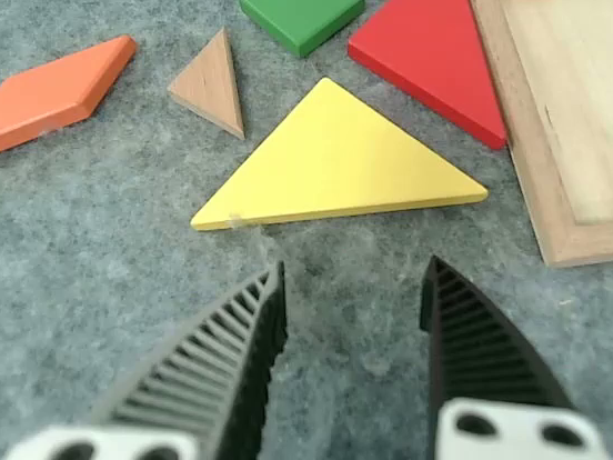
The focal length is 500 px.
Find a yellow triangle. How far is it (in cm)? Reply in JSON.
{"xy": [334, 165], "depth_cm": 16.3}
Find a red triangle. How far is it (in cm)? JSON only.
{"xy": [434, 43], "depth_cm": 17.7}
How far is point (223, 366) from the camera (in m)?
0.09
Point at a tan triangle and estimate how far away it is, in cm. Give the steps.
Position in the image: (212, 86)
Opposite edges: (170, 94), (235, 83)
Apparent size = √((235 - 170)² + (94 - 83)²) = 66 px
Actual size ≈ 2.4 cm
Distance from the camera = focal length × actual size / apparent size = 500 × 2.4 / 66 = 18.2 cm
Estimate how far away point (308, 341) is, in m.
0.15
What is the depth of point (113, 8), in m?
0.19
